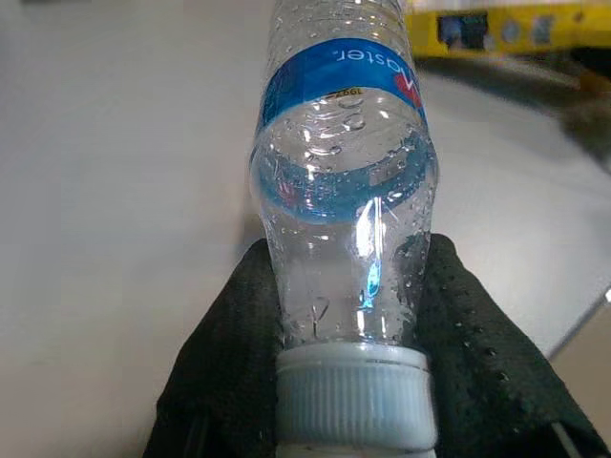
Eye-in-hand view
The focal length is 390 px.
Work out how far the bottle at (344, 191) is from the point at (188, 278). (in cm) Leave out the unit.
8.9

So how far is the point at (124, 369) from the point at (362, 101)? (in cm) Leave out the unit.
10.4

Quick sanity check: the point at (351, 164) more than 4 cm out from the camera?
Yes.

What is the depth value of the bottle at (344, 191)? (in cm) Leave out the unit.
8.1

Which is nearest the camera out of the point at (438, 333) and the point at (188, 278)?
point at (438, 333)

the depth at the point at (124, 369)? (in cm) Leave out the unit.
12.0

Please compare the point at (362, 101) and the point at (221, 342) and say which is nearer to the camera.
point at (221, 342)

distance from camera to the point at (414, 386)? (in cm) Leave out the unit.
6.2

